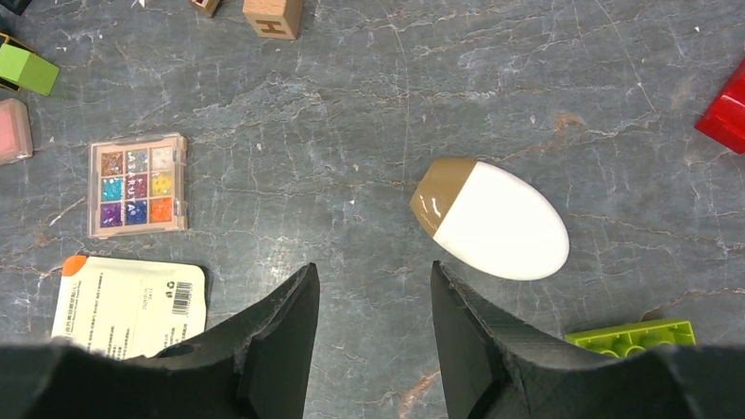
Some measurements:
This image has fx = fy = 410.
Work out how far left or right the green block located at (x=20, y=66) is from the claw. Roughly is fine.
26 centimeters to the left
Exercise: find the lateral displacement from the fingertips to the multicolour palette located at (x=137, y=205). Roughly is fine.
17 centimeters to the left
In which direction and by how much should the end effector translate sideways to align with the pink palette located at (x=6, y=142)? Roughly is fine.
28 centimeters to the left
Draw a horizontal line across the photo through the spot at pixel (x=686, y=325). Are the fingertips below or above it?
above
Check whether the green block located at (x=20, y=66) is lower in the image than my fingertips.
no
